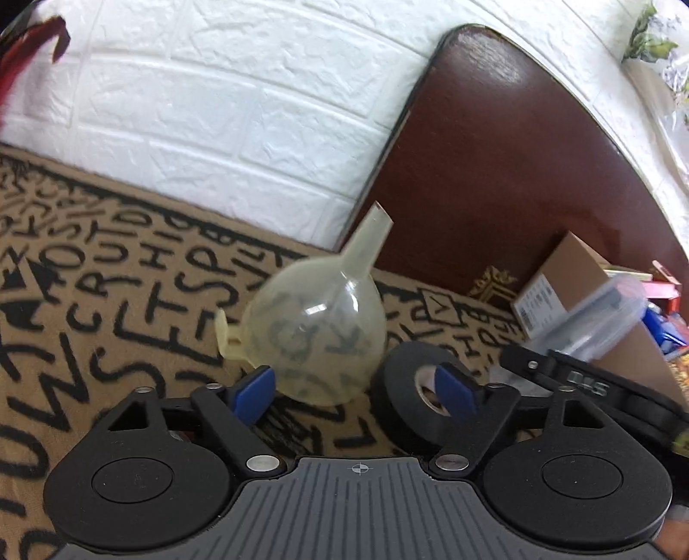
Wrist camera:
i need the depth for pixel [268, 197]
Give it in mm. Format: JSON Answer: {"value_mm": 290}
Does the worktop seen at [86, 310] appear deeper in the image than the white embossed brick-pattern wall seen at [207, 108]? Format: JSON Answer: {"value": false}
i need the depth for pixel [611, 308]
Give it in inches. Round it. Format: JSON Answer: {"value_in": 8}
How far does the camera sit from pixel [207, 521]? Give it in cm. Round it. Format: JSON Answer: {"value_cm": 4}
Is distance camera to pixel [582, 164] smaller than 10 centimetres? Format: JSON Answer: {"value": false}
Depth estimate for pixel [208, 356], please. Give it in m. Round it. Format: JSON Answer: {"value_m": 0.16}
